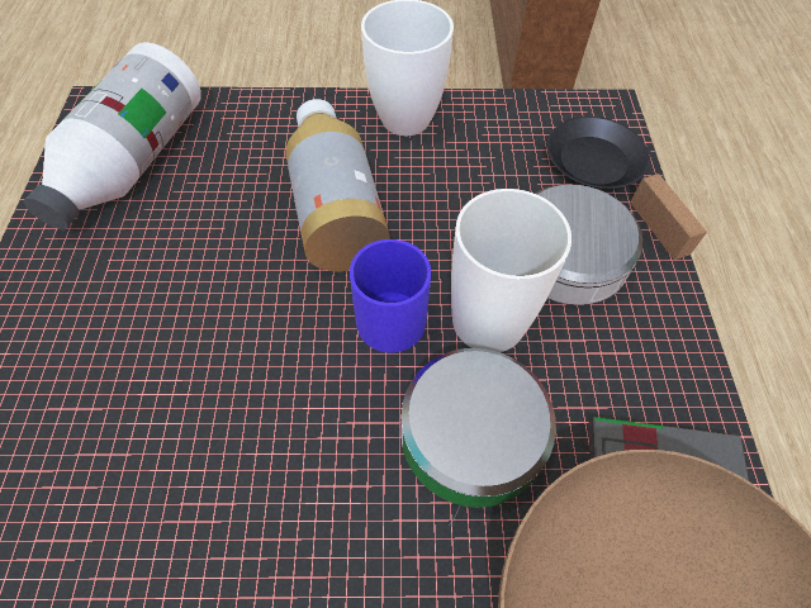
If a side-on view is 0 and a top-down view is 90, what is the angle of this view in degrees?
58°
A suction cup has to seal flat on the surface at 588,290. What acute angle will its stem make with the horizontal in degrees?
0°
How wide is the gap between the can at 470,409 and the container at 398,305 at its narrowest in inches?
1.0 inches
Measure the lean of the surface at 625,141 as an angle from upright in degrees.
52°
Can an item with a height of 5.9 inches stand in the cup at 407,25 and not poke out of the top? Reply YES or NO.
NO
